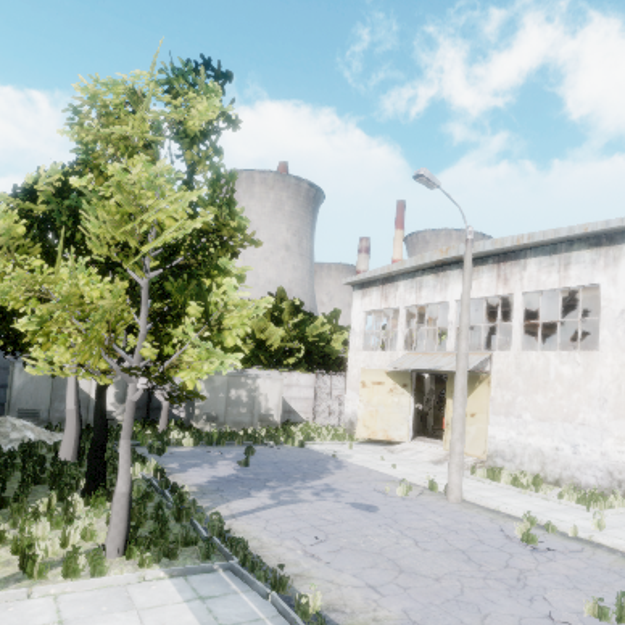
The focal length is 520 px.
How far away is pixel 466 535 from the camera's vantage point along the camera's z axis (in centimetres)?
1234

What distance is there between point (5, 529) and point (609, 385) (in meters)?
19.0

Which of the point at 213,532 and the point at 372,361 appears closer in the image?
the point at 213,532

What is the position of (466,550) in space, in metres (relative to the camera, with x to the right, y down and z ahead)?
(3.52, 5.43, 11.23)

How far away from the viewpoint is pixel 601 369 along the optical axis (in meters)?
18.6

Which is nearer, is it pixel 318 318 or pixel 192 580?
pixel 192 580

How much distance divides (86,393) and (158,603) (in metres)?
21.0

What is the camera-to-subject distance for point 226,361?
10.0 meters

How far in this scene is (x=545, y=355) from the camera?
20852mm

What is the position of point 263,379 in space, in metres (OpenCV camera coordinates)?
(-2.91, 4.18, 31.60)

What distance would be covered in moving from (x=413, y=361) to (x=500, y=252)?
7.03 m

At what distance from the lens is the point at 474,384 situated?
2401cm

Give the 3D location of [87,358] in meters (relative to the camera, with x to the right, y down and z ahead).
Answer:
(-4.02, 0.86, 9.56)

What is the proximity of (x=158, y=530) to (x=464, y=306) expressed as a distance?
11.2 metres

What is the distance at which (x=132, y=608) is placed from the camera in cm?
774

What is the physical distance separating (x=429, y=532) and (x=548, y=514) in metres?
4.99

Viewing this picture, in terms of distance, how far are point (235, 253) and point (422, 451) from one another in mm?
17851

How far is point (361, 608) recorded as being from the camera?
8070mm

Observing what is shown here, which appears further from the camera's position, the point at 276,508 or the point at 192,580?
the point at 276,508

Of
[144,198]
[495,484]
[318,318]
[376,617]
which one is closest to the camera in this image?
[376,617]

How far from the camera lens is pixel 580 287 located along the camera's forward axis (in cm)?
2007

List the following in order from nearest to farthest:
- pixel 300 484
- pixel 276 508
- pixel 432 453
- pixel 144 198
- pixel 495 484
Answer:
pixel 144 198 → pixel 276 508 → pixel 300 484 → pixel 495 484 → pixel 432 453

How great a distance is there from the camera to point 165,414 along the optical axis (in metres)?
27.8
